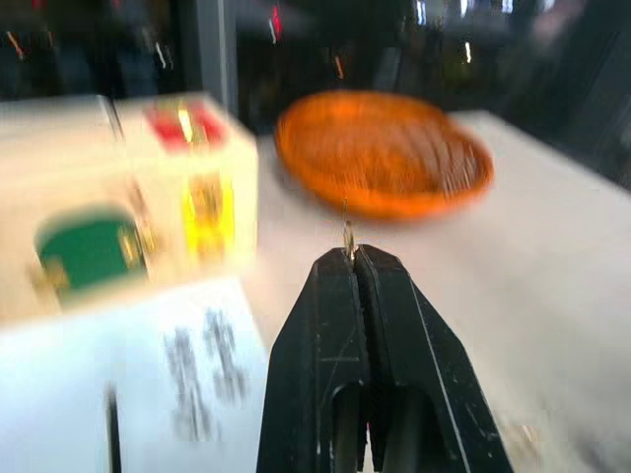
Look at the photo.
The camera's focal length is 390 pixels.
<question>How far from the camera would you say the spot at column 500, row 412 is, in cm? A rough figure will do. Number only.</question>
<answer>31</answer>
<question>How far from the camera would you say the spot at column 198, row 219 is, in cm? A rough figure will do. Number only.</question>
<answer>35</answer>
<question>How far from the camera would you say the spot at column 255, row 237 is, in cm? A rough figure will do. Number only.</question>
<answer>41</answer>
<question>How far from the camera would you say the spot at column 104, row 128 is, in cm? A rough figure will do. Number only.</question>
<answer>33</answer>
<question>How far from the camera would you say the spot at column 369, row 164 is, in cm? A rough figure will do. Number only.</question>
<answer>57</answer>
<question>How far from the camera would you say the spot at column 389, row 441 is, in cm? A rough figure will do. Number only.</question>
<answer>6</answer>
